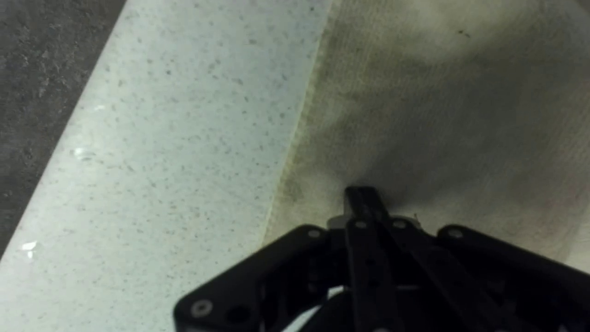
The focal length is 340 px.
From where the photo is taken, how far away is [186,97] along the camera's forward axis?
139 mm

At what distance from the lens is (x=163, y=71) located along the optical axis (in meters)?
0.134

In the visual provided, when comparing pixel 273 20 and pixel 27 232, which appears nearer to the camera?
pixel 273 20

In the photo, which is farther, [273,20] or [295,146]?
[295,146]

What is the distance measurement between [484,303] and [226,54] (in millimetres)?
115

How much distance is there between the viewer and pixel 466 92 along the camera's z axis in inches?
5.69

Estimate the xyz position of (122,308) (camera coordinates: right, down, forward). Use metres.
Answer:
(-0.103, 0.084, 0.202)

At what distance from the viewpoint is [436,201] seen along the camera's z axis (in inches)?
6.62

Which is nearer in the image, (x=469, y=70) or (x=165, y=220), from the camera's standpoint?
(x=469, y=70)

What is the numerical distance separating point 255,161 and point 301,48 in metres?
0.054

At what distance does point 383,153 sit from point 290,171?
4.4 centimetres

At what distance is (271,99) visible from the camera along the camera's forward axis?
0.141 m

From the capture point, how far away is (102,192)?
161 mm

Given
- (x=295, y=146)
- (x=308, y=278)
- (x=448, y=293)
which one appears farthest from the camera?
(x=295, y=146)

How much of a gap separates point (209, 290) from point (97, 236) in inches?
4.47

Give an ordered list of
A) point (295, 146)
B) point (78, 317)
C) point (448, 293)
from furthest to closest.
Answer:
point (78, 317), point (295, 146), point (448, 293)

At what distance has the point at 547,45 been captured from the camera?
13.7cm

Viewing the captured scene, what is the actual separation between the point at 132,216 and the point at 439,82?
156mm

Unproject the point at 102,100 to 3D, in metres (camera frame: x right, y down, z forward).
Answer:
(-0.079, -0.027, 0.139)

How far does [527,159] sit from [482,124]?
0.031 m

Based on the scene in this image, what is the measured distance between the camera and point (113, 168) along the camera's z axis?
155 millimetres

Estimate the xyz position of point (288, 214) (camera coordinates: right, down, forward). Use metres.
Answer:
(-0.004, 0.024, 0.171)

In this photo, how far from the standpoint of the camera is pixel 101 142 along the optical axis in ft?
0.485
